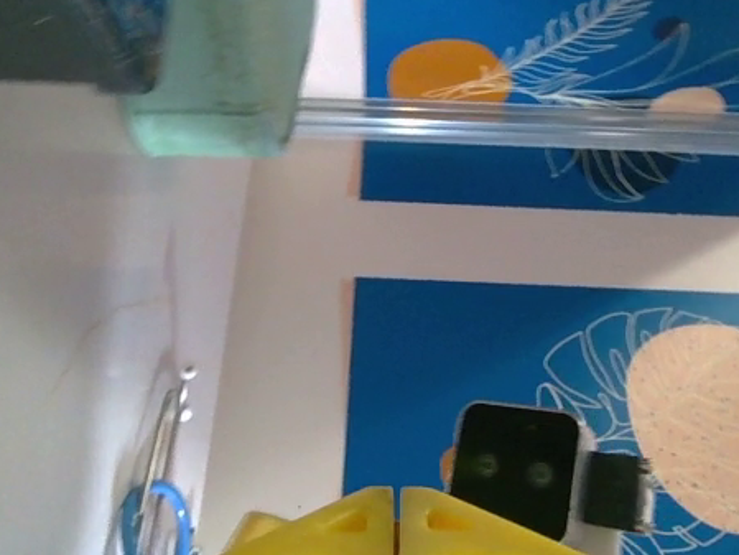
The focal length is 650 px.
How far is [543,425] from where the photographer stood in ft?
0.679

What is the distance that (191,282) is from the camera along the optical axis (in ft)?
1.793

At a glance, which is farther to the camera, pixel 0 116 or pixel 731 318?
pixel 731 318

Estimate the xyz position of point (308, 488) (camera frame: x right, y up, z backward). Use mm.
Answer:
(-64, -222, -681)

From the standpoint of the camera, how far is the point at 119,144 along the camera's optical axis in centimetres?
38.9

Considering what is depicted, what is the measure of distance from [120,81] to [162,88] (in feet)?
0.654

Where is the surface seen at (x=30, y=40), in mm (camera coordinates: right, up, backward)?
(-89, 62, -172)

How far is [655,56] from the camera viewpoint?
2.583ft

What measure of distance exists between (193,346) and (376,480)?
0.257m

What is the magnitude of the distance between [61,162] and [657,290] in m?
0.700

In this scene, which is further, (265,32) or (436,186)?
(436,186)

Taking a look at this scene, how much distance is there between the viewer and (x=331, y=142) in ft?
2.909

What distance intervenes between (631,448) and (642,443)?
0.015 m

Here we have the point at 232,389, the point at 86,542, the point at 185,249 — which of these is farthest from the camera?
the point at 232,389

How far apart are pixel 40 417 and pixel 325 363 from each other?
17.69 inches

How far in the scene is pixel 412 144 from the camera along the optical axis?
2.909ft

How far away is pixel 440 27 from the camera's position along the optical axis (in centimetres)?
76.4

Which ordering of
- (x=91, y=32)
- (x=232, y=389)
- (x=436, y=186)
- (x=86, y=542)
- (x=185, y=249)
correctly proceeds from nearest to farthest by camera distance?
(x=91, y=32) → (x=86, y=542) → (x=185, y=249) → (x=232, y=389) → (x=436, y=186)

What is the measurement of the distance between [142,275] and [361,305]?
0.374m

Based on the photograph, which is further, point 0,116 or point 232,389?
point 232,389

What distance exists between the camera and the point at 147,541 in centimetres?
43.6

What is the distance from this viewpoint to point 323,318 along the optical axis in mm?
769

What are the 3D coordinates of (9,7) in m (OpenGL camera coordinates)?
(-0.087, 0.065, -0.158)
